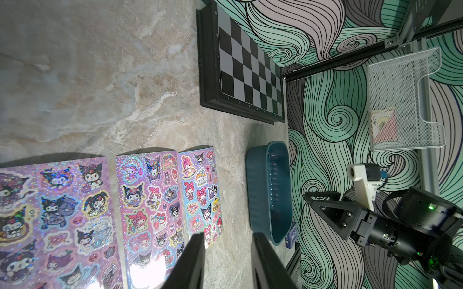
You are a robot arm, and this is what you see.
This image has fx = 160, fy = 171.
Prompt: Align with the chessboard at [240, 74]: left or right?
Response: right

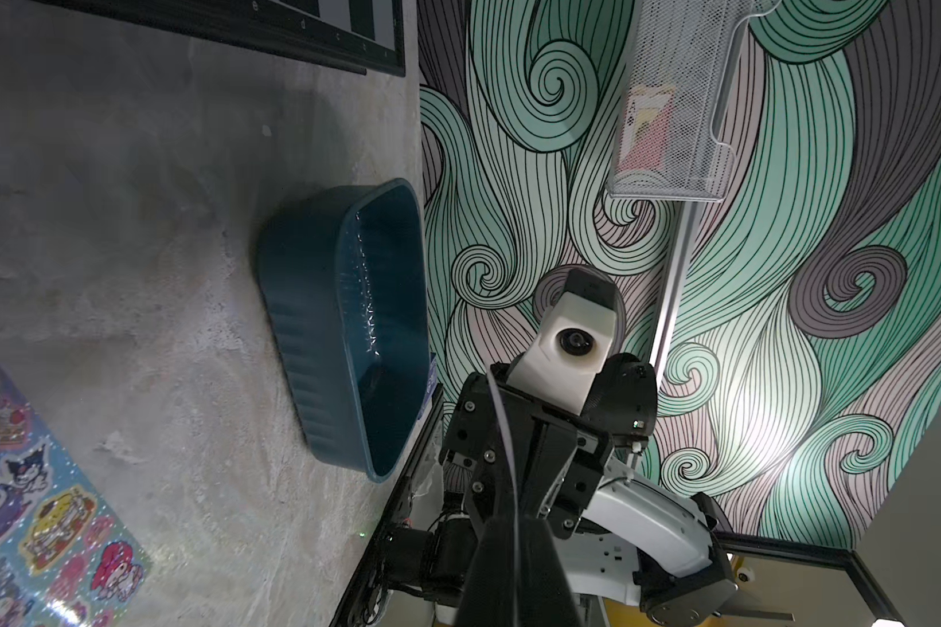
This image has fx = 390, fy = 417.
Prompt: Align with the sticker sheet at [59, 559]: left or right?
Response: left

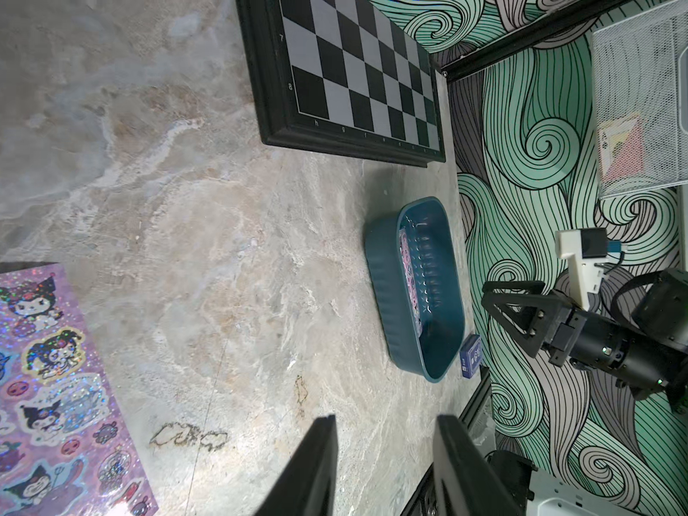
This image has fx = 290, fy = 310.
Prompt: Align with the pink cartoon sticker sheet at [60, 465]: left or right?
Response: left

